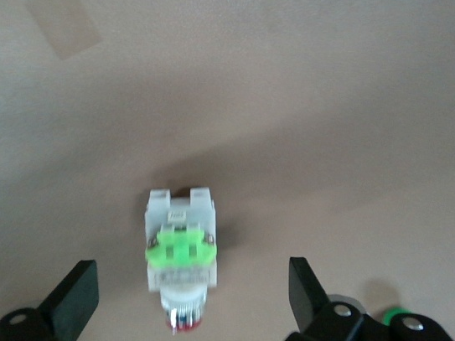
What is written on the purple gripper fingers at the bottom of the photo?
The gripper fingers are black, not purple.
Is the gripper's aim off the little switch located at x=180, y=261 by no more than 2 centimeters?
yes
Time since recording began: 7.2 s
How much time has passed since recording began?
7.2 seconds have passed since recording began.
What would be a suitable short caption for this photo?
Robot gripper approaching a small electrical part
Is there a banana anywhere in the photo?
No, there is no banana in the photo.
